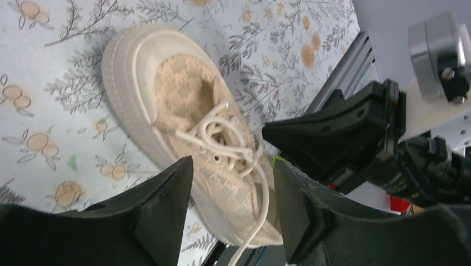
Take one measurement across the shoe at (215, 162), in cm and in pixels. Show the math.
Actual span ≈ 23.0 cm
Edges: (124, 31), (272, 244)
Span in the image = √((272 − 124)² + (244 − 31)²) = 259 px
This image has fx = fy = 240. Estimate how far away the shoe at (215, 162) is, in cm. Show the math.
Distance = focal length × actual span / span in the image = 240 × 23.0 / 259 = 21.3 cm
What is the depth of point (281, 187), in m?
0.131
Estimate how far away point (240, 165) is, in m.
0.218
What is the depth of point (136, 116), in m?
0.181
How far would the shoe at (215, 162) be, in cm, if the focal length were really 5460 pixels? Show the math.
Distance = focal length × actual span / span in the image = 5460 × 23.0 / 259 = 484.9 cm
